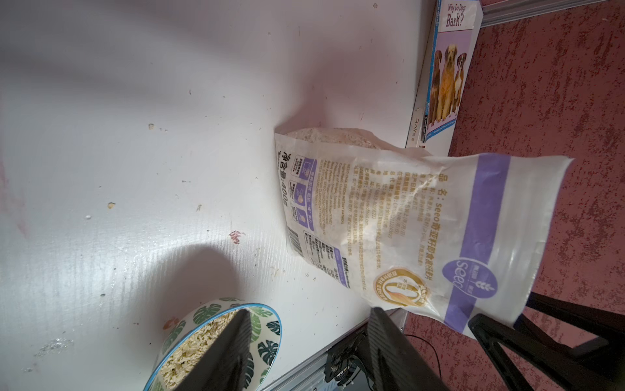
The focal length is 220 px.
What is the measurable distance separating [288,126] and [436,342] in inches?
30.30

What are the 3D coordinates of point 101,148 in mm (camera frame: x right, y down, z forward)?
(-139, -29, 145)

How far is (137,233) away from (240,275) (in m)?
0.109

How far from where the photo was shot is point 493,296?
0.139 metres

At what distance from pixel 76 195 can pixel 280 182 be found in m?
0.151

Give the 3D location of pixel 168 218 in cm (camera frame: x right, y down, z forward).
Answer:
(-11.7, 1.9, 18.2)

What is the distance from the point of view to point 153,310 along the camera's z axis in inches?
7.56

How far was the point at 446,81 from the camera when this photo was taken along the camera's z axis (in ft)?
1.361

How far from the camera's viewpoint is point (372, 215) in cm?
16.3

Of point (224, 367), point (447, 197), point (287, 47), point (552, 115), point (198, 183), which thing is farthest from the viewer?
point (552, 115)

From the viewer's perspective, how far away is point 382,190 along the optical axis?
15.4 cm

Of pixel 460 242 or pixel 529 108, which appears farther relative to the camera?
pixel 529 108

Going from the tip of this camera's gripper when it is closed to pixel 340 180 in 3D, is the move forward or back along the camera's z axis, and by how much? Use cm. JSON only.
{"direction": "forward", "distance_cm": 7.7}

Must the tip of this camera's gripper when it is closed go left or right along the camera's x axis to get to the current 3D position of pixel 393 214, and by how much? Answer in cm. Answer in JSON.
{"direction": "right", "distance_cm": 5.9}

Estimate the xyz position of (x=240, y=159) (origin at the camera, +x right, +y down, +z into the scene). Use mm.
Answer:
(-67, -31, 211)

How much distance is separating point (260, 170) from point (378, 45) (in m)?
0.237

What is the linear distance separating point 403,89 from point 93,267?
43.9cm

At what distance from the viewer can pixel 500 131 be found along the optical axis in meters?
0.557

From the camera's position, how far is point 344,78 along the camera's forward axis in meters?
0.276

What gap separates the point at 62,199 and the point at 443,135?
0.616 m

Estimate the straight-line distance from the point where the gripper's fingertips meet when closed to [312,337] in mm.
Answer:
334

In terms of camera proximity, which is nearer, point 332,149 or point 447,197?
point 447,197

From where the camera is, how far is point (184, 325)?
0.175 metres

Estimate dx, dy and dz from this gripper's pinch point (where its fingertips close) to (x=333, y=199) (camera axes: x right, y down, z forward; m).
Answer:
(0.019, -0.046, 0.084)

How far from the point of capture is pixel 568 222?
0.477 metres

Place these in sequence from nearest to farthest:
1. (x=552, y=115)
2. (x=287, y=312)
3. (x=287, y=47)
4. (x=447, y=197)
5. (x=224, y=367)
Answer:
(x=224, y=367)
(x=447, y=197)
(x=287, y=47)
(x=287, y=312)
(x=552, y=115)

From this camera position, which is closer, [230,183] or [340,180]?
[340,180]
